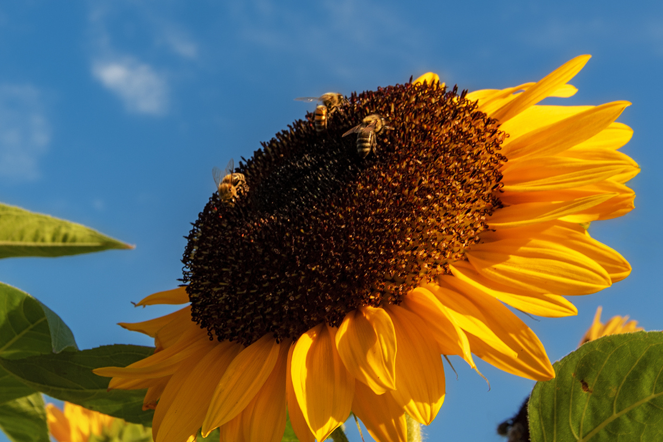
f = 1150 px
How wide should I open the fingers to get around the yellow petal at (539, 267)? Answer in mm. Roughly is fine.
roughly 16 millimeters
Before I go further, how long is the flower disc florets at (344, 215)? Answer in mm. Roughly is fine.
Roughly 116 millimeters at its longest.
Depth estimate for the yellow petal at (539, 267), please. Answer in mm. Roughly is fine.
Looks like 353 millimeters.
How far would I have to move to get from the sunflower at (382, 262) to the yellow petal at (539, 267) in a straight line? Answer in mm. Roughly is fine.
Straight line: 48 millimeters.
